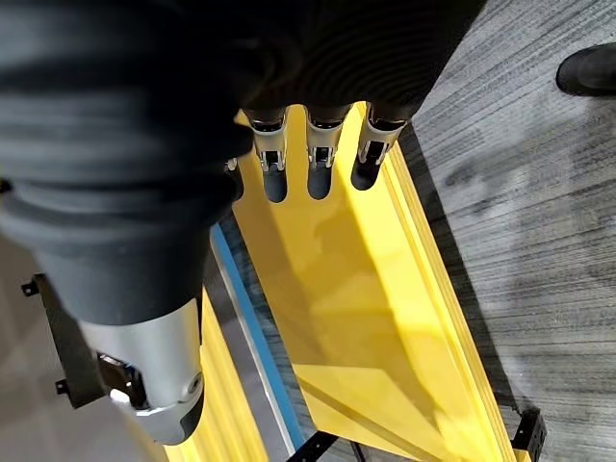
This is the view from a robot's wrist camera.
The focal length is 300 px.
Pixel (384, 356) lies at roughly 21.3in from the camera.
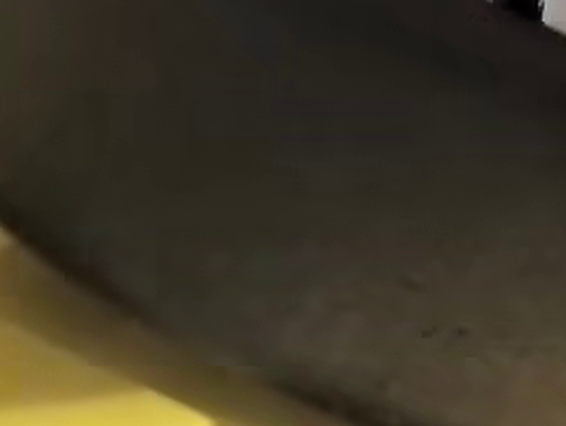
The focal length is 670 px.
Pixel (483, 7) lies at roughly 3.0in from the camera.
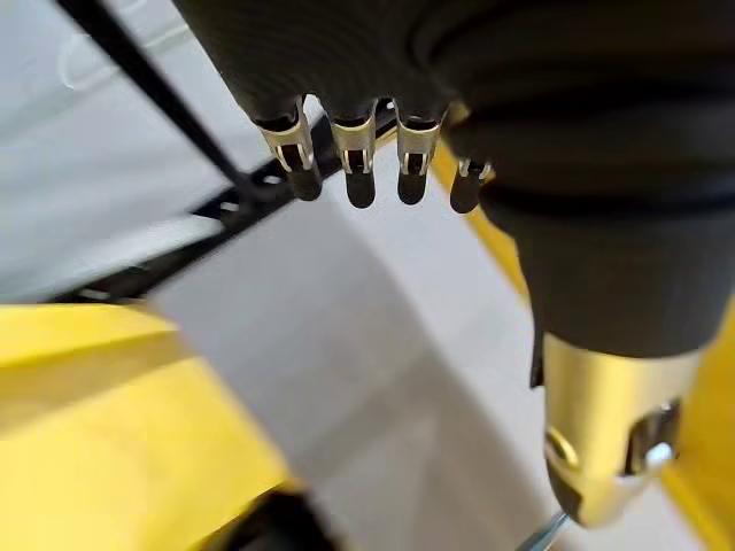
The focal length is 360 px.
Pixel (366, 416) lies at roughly 30.0in from the camera.
